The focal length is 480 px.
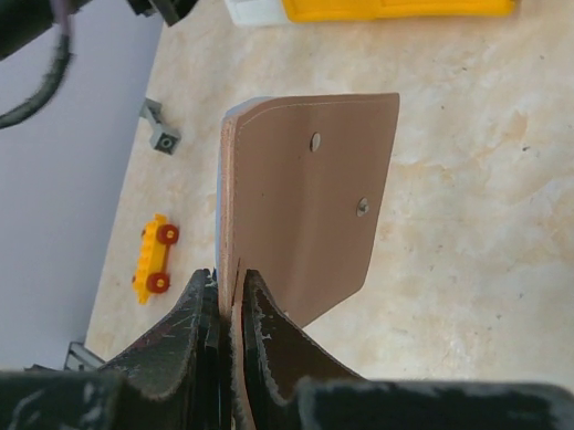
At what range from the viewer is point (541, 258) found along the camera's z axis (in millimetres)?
286

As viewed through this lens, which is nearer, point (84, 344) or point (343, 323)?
point (343, 323)

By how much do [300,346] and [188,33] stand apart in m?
0.775

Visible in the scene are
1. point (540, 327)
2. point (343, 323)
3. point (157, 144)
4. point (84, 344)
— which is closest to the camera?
point (540, 327)

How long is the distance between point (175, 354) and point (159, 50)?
87.2 cm

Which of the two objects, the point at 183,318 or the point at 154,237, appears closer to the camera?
the point at 183,318

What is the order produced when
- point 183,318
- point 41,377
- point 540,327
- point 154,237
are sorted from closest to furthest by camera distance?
point 41,377, point 183,318, point 540,327, point 154,237

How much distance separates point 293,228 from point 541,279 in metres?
0.185

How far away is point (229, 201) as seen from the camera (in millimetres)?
124

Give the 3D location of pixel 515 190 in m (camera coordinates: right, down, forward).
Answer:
(0.140, -0.015, 0.308)

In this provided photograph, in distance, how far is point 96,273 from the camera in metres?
0.851

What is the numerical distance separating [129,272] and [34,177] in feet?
0.838

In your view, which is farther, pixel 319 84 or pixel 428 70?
pixel 319 84

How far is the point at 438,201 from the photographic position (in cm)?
34.6

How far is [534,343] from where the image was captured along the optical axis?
27.8 centimetres

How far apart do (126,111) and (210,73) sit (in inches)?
11.60

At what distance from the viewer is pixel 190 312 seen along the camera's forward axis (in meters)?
0.101

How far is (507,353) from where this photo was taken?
0.942ft

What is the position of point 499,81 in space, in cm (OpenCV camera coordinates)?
(14.2, -9.0, 33.4)

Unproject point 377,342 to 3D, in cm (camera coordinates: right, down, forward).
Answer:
(6.5, 9.2, 35.4)

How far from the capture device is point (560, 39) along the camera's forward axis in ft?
1.020

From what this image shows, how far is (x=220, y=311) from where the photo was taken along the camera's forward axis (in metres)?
0.110

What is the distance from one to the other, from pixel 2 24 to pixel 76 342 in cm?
67.5
